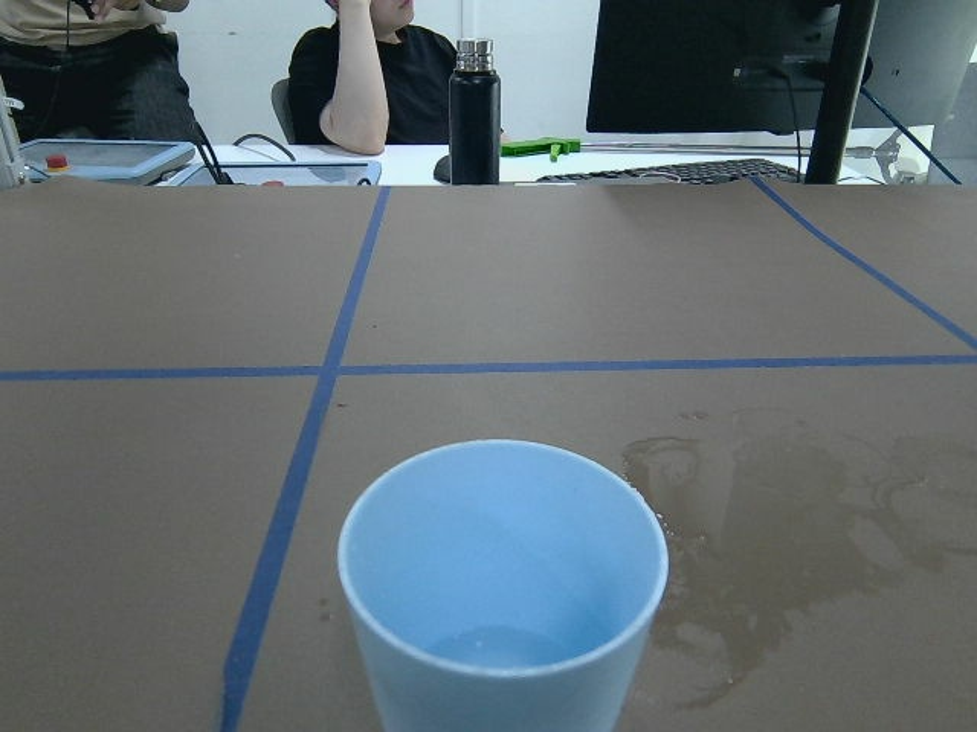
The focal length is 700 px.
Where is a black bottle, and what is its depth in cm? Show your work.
Pixel: (473, 116)
Edge pixels: (449, 112), (499, 112)
Size in pixels = 499 − 449 = 50 px
Actual size ≈ 6.8 cm
Depth = focal length × actual size / size in pixels = 700 × 6.8 / 50 = 95.2 cm
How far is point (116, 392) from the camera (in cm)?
38.3
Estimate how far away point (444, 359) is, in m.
0.42
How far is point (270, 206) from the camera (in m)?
0.68
